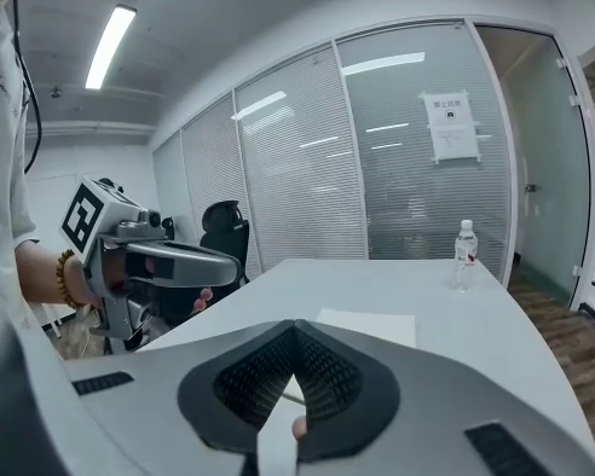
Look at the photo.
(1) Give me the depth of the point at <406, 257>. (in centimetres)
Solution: Depth: 127.5 centimetres.
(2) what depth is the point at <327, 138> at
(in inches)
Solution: Depth: 51.6 inches.
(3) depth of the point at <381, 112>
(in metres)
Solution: 1.089 metres.
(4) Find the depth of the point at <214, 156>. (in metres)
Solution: That's 1.890 metres.
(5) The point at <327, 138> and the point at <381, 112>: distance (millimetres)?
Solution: Close to 445 millimetres.
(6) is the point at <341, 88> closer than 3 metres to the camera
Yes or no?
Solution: Yes
